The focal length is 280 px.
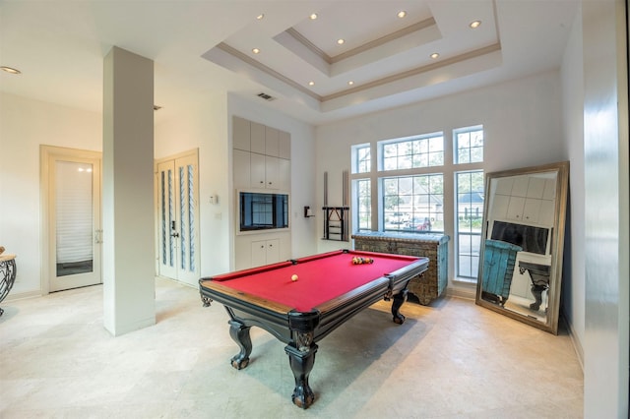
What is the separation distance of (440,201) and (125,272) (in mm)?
4627

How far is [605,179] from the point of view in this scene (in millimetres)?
576

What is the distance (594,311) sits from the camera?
2.13ft

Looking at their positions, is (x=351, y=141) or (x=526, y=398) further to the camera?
(x=351, y=141)

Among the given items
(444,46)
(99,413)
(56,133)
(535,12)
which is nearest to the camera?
(99,413)

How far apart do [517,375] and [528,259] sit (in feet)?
5.36

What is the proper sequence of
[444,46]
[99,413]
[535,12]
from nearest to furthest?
[99,413], [535,12], [444,46]

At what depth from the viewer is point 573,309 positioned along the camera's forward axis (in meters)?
2.93

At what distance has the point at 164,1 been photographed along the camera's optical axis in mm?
2416

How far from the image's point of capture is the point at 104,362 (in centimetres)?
251

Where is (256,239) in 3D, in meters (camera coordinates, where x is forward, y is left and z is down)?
(4.77, 1.01, 0.52)

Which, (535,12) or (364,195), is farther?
(364,195)

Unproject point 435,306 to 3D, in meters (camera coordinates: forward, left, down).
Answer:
(3.92, -1.71, 1.37)

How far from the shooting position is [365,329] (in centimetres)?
314

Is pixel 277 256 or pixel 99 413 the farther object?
pixel 277 256

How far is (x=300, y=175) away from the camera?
18.8 ft

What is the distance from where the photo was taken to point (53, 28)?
268 centimetres

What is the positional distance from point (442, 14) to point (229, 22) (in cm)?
218

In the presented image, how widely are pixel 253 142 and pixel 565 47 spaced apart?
13.9 ft

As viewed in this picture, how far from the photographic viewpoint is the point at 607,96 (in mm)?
571

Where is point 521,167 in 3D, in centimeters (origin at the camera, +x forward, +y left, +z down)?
(384, -287, -58)

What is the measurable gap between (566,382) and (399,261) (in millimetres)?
1671

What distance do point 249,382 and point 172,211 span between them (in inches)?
159
